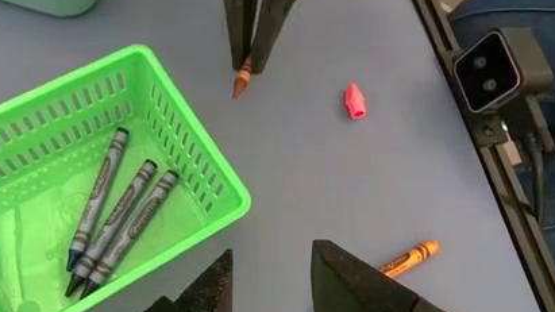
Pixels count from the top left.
(1) What distance separates the spot at (301, 162) from the spot at (126, 56)?
[1] 7 centimetres
[2] 13 centimetres
[3] 2 centimetres
[4] 3 centimetres
Solution: [2] 13 centimetres
(2) What distance separates the spot at (323, 39) from the spot at (350, 168)?
[1] 23 centimetres
[2] 10 centimetres
Solution: [2] 10 centimetres
(3) What distance separates the spot at (189, 156) from the spot at (471, 149)?
[1] 21 centimetres
[2] 10 centimetres
[3] 2 centimetres
[4] 5 centimetres
Solution: [1] 21 centimetres
(4) Say the depth of the spot at (273, 15).
[1] 26 centimetres
[2] 44 centimetres
Solution: [1] 26 centimetres
(5) Tell me the distance from the viewpoint to the spot at (301, 162).
[1] 14 centimetres
[2] 30 centimetres
Solution: [2] 30 centimetres
(6) Estimate how far from the lens the spot at (350, 168) is.
[1] 13 centimetres
[2] 30 centimetres
[3] 9 centimetres
[4] 20 centimetres
Solution: [2] 30 centimetres
(7) Compute the depth of the spot at (189, 156) in camera coordinates.
[1] 24 centimetres
[2] 101 centimetres
[3] 12 centimetres
[4] 50 centimetres
Solution: [1] 24 centimetres
(8) How far away does the spot at (471, 149) sit from the point where this was shot?
[1] 99 centimetres
[2] 33 centimetres
[3] 19 centimetres
[4] 57 centimetres
Solution: [2] 33 centimetres
